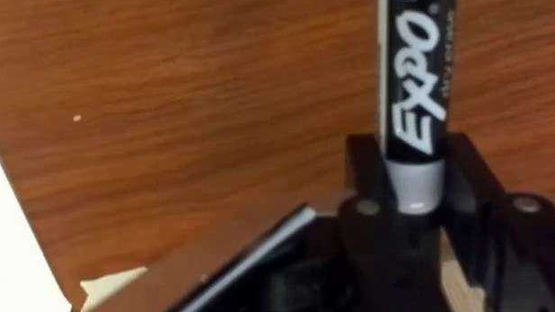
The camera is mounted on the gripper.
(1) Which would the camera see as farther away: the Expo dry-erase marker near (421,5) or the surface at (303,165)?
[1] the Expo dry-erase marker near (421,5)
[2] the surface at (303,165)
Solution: 2
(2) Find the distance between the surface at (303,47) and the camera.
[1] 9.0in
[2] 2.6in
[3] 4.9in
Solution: 1
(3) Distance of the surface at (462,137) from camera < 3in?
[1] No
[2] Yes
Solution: 1
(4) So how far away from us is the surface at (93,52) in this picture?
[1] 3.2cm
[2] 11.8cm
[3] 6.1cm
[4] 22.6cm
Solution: 4
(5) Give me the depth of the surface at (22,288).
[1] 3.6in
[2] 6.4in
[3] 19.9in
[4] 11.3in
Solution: 4
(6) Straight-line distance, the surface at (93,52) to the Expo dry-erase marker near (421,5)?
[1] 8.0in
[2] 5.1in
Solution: 2
